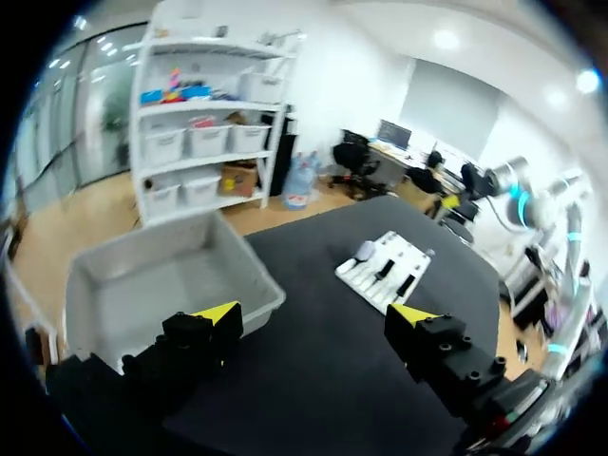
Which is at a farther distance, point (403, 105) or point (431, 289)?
point (403, 105)

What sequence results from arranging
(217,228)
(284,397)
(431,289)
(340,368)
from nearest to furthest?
(284,397) < (340,368) < (217,228) < (431,289)

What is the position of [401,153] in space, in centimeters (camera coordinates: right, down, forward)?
(129.1, -114.7, 257.0)

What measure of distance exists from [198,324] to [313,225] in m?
0.489

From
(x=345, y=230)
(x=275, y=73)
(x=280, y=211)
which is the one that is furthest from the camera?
(x=280, y=211)

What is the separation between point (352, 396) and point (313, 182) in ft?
6.211

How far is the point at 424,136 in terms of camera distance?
8.060 feet

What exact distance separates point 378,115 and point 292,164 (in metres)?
1.977

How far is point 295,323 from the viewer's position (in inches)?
11.98

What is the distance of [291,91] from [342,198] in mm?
1469

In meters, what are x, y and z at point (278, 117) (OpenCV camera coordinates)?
(-0.283, -0.946, 1.445)

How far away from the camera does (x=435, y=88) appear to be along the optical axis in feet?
6.600

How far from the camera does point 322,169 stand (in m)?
2.859

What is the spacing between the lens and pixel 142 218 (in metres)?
1.118

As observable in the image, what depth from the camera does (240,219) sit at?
5.728 feet

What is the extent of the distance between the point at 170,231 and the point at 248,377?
0.960ft

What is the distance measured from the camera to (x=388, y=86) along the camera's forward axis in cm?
248.3

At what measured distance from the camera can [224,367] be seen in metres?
0.212

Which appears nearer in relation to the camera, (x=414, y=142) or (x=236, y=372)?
(x=236, y=372)

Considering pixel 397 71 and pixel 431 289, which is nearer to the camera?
pixel 431 289

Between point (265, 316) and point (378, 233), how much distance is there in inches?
17.59

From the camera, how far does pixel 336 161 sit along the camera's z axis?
7.714 feet

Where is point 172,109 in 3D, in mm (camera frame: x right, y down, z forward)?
(-892, -774, 853)
